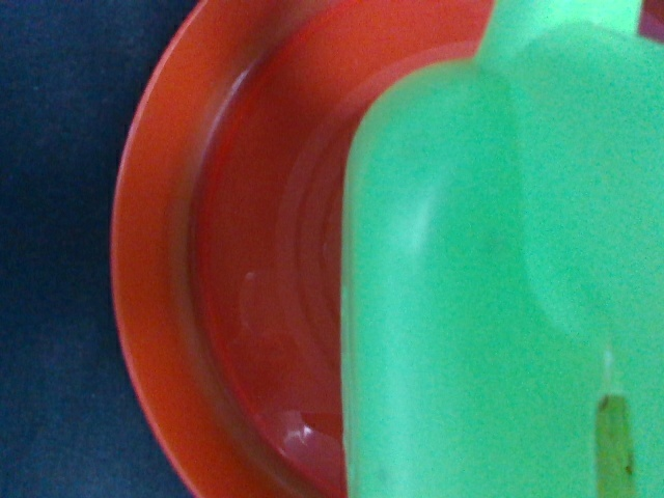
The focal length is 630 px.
From the viewpoint of this photo, pixel (x=81, y=392) is 6.7 inches away.
Pixel (x=157, y=480) appears at a camera distance of 6.7 inches.
In this image, the depth of pixel (x=208, y=138) is roughly 6.4 inches.
The Euclidean distance from pixel (x=32, y=180) to pixel (x=129, y=408) measures 2.6 inches.
A straight line from pixel (x=81, y=392) to pixel (x=157, y=480) would be 1.2 inches long.
The depth of pixel (x=32, y=180) is 6.7 inches.
The scene depth at pixel (x=129, y=408) is 6.7 inches.
Along the camera's viewing axis, pixel (x=304, y=324) is 6.6 inches out.
